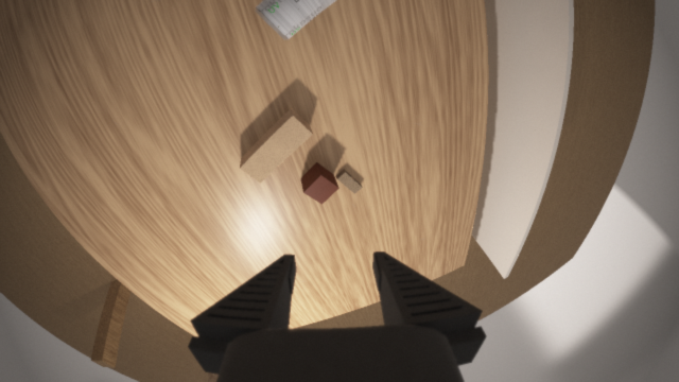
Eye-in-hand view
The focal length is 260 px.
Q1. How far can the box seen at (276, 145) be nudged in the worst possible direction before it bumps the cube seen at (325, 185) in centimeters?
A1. 6.1

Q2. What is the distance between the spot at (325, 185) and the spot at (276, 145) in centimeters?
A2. 11.2

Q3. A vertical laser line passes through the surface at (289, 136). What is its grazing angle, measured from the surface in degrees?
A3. 90

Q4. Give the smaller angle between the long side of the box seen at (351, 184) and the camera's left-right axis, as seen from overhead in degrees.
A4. 50

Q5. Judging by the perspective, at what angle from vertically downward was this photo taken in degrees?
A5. 39

